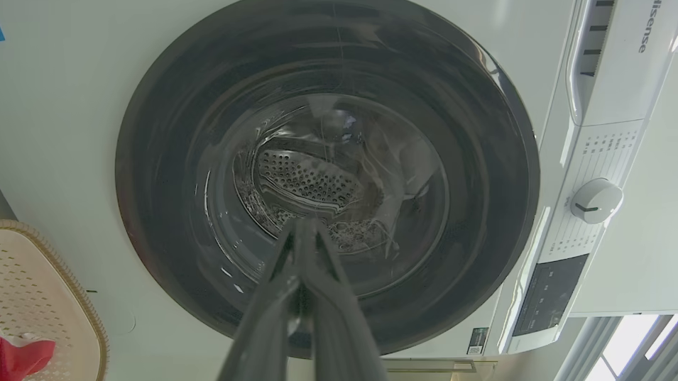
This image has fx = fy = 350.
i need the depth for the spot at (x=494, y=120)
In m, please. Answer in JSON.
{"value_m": 0.357}
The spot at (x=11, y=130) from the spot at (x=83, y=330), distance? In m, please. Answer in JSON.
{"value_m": 0.281}
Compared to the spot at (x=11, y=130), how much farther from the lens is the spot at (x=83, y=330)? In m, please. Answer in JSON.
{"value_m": 0.058}
